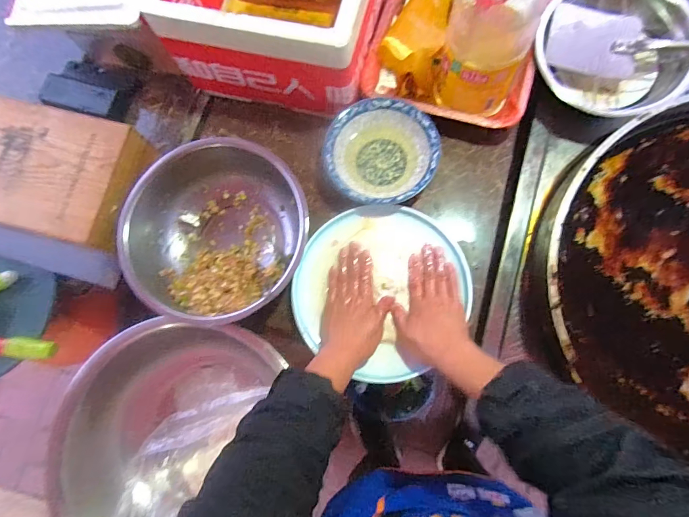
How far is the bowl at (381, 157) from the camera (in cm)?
58.1
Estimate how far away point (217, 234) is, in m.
0.51
